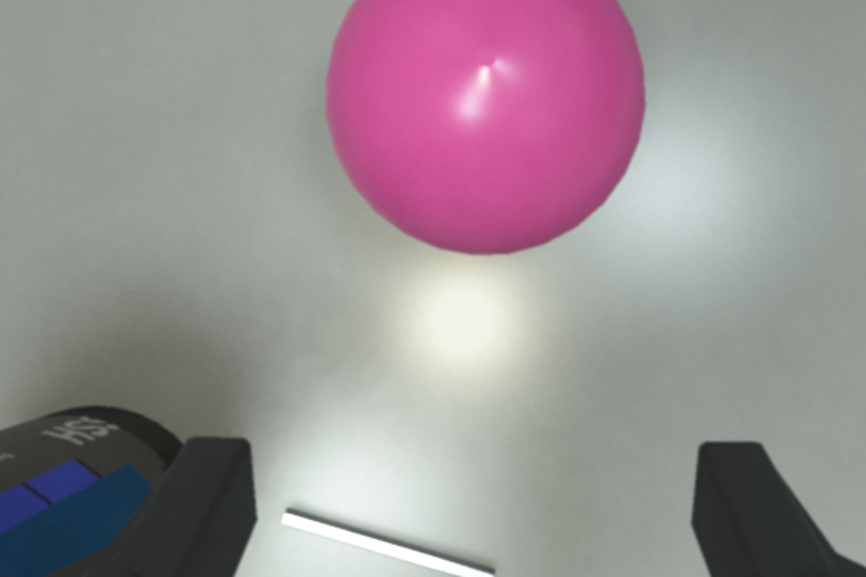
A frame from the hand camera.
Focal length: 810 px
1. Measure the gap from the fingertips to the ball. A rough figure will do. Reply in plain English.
Looks like 0.06 m.
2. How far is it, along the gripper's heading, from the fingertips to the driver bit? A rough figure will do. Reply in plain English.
About 0.05 m.
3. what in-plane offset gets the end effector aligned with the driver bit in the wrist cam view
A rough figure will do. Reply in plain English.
I'd say 0.02 m left and 0.06 m down.
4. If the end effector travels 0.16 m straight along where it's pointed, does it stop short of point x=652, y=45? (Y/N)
N
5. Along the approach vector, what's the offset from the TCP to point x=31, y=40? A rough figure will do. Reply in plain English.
Around 0.10 m forward.
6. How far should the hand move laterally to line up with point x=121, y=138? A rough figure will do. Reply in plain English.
Around 0.09 m left.
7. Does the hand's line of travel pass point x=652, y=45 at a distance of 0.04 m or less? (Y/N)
N
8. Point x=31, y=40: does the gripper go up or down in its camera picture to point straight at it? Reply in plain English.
The gripper should go up.
